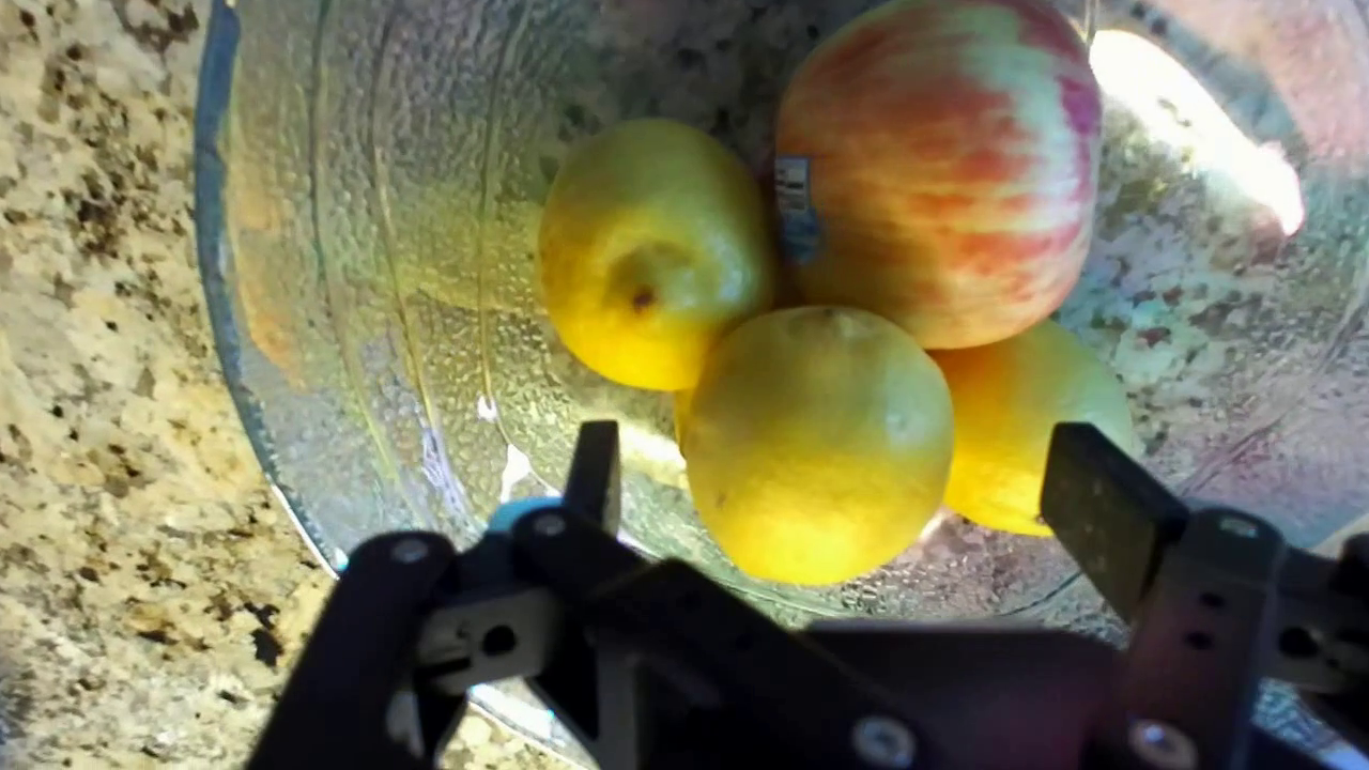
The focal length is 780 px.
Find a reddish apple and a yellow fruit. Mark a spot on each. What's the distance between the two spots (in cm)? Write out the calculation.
Reddish apple: pixel (943, 105), depth ~ 15.0 cm
Yellow fruit: pixel (654, 242), depth ~ 17.3 cm
Offset in the image plane ~ 6.1 cm
Depth offset = 17.3 - 15.0 = 2.3 cm
Total distance = sqrt(offset in the image plane**2 + depth offset**2) = sqrt(6.1**2 + 2.3**2) = 6.5 cm
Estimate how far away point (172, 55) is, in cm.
23.6
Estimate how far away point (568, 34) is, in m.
0.223
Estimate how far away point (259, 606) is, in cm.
33.7
